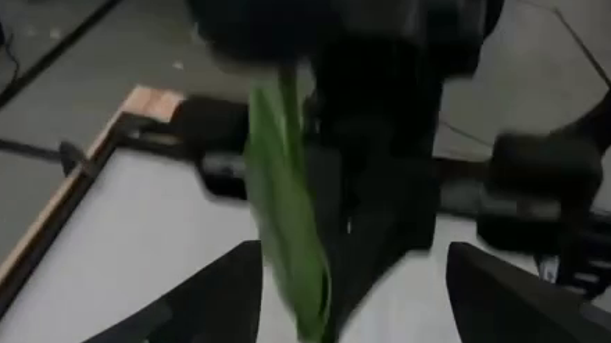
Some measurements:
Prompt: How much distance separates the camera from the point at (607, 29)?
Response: 424.5 centimeters

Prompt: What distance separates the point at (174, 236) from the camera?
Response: 64.3 centimeters

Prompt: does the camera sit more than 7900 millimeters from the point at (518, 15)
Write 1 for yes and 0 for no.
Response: 0

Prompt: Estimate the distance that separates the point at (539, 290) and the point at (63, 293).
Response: 59.6 centimeters

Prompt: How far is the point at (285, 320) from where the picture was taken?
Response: 57.4 centimeters

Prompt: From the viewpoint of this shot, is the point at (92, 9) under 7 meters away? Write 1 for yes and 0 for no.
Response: 1

